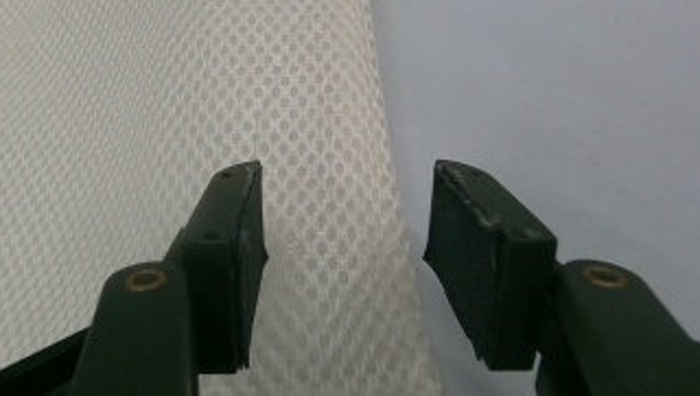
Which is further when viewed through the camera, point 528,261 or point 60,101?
point 60,101

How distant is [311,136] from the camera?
0.119 metres

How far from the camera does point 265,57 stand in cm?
13.6

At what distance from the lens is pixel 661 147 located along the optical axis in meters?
0.137

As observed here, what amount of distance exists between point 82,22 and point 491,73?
141 mm

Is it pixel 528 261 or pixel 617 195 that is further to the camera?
pixel 617 195

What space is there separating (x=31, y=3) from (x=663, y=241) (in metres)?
0.216

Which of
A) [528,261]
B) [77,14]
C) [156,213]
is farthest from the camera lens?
[77,14]

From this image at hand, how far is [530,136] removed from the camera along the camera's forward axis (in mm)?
145

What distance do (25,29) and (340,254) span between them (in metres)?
0.146

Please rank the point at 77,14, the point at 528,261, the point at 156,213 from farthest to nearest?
1. the point at 77,14
2. the point at 156,213
3. the point at 528,261

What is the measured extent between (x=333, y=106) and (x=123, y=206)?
61 millimetres

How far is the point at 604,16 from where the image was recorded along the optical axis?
6.22 inches

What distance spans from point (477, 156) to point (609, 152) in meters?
0.036

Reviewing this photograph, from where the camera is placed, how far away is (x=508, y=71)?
0.155 m

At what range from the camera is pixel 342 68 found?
13.2cm

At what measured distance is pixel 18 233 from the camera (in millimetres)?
123

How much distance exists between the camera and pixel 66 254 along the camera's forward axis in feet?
0.389

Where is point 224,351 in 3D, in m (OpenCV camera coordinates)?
(-0.019, 0.024, 0.073)

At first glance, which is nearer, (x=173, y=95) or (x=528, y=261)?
(x=528, y=261)

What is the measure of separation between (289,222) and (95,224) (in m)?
0.055

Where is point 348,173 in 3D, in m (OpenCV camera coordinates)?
(0.000, -0.006, 0.112)

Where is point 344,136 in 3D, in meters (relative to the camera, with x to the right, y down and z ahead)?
(-0.002, -0.015, 0.118)
